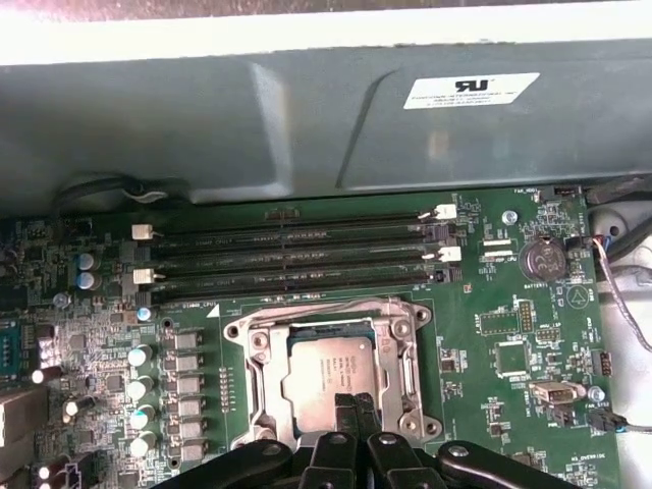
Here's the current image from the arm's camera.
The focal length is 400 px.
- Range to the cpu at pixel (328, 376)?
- 19.1 cm
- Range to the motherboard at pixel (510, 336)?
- 20.7 cm
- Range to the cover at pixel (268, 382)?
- 19.1 cm
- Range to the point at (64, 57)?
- 8.2 cm
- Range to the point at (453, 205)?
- 19.3 cm
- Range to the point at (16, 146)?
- 12.2 cm
